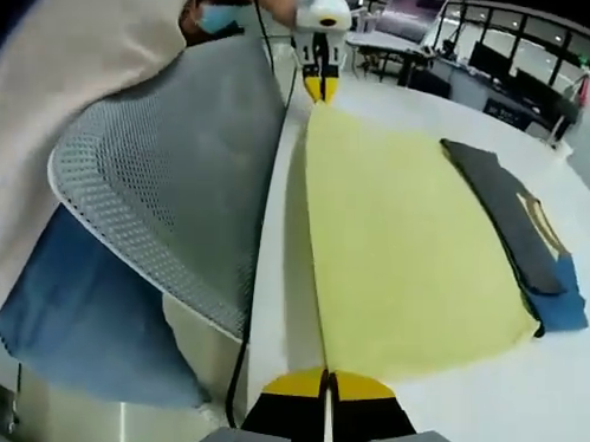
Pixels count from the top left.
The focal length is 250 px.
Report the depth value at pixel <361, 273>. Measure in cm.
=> Looks like 19.7 centimetres.
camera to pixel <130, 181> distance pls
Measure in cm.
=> Estimated at 11.7 centimetres.
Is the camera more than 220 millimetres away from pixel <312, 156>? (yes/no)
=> Yes.
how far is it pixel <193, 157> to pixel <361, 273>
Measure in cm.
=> About 16.5 centimetres, straight-line.
